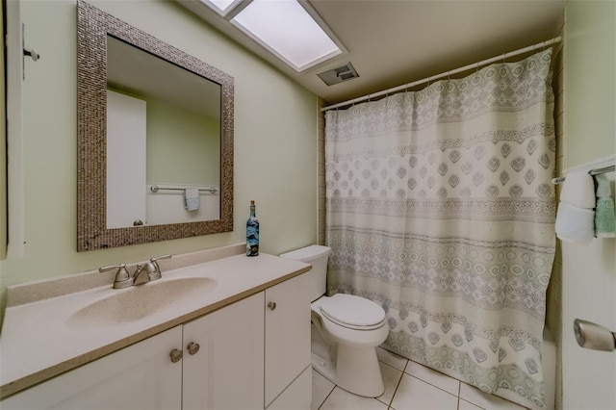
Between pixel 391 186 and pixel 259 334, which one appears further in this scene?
pixel 391 186

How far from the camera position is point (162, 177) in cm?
109

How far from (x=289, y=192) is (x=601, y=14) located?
5.51 feet

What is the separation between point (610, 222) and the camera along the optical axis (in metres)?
0.66

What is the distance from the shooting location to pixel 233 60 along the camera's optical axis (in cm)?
136

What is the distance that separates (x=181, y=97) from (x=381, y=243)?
1.65 metres

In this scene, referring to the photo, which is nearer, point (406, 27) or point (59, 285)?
point (59, 285)

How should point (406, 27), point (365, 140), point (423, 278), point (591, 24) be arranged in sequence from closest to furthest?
point (591, 24) → point (406, 27) → point (423, 278) → point (365, 140)

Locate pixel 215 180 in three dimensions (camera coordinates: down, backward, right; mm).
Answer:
(-143, -1278, -540)

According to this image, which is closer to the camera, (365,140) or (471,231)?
(471,231)

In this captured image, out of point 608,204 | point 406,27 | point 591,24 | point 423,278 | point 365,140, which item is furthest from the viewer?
point 365,140

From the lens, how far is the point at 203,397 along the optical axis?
2.41 feet

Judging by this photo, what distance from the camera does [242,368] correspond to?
843 mm

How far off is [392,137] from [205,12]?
141cm

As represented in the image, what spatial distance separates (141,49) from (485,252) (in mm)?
2116

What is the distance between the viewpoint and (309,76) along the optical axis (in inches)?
67.1

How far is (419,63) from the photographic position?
157 cm

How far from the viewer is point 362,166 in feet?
6.17

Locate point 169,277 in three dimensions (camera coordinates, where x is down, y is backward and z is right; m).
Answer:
(0.33, -0.99, -0.62)

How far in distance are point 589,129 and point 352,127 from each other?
4.39 feet

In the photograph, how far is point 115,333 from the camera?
581mm

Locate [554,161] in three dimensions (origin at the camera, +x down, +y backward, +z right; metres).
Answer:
(-0.25, -1.23, 1.38)

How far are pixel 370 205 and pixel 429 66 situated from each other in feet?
3.63
